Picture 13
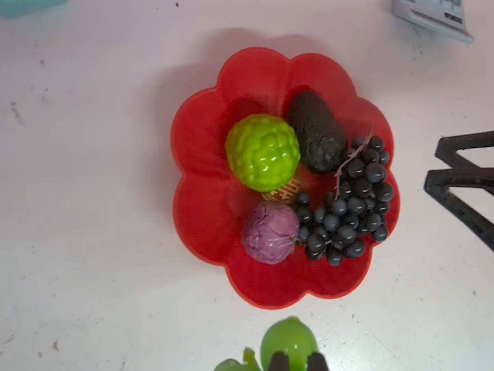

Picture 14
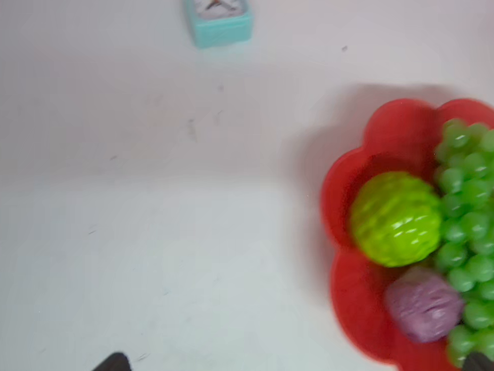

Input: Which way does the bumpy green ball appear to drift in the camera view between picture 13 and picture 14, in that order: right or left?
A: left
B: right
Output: B
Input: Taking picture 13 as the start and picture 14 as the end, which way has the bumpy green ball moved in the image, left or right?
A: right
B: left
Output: A
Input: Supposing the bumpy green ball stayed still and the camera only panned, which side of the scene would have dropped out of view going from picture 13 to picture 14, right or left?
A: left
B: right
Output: B
